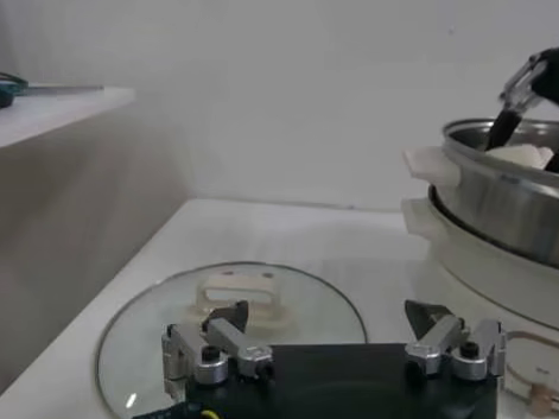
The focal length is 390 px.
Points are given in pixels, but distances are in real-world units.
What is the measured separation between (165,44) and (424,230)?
21.59 inches

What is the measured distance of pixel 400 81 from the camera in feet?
2.15

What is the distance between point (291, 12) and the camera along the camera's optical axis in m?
0.64

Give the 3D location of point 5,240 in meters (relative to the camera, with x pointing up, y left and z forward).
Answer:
(-0.068, 0.599, 0.890)

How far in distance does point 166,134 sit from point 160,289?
347 mm

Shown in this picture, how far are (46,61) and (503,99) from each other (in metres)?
0.75

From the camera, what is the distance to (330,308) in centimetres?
46.9

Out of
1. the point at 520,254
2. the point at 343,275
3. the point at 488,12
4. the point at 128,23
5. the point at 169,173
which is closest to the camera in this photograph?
the point at 520,254

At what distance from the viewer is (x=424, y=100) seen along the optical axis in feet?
2.17

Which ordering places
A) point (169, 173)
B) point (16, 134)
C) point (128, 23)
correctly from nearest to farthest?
point (16, 134), point (128, 23), point (169, 173)

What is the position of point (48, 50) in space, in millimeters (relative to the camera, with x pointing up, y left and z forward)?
(280, 408, 719)

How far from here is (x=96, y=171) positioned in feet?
2.62

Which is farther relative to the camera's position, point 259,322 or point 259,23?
point 259,23

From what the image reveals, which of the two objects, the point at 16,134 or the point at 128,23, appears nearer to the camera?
the point at 16,134

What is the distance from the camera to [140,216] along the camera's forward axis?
0.82 meters

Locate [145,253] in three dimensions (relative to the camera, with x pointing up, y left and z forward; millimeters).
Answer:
(-65, 197, 588)

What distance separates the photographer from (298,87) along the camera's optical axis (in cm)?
68.3

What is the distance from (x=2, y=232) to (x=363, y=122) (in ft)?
2.62

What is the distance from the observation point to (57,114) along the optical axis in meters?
0.46

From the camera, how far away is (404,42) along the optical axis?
0.63 m

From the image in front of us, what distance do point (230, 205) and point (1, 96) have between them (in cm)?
38.6

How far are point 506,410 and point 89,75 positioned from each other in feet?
2.61

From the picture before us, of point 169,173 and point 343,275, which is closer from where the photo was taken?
point 343,275
